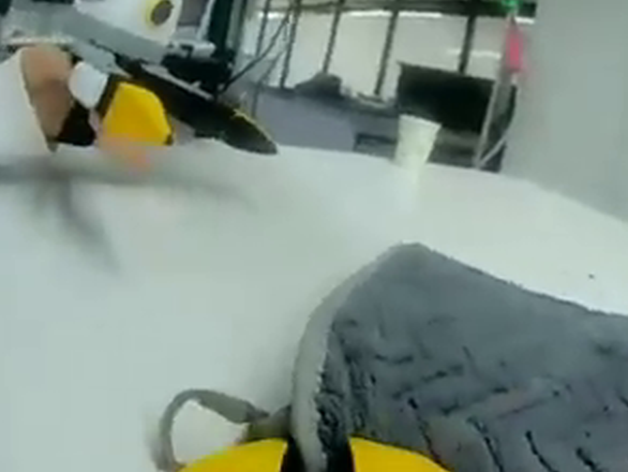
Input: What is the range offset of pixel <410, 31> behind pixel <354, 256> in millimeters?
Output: 3741 millimetres
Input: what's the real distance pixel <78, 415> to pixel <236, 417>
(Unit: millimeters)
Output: 55 millimetres
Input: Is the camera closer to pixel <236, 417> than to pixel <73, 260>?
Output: yep
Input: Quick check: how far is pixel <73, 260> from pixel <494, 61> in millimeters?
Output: 3872 millimetres
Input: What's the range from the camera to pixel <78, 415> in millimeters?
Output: 129 millimetres
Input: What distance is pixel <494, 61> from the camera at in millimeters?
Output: 3404 millimetres
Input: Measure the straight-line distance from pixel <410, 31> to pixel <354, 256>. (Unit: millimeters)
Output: 4351 millimetres
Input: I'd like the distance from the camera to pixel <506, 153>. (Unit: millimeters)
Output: 2658 millimetres
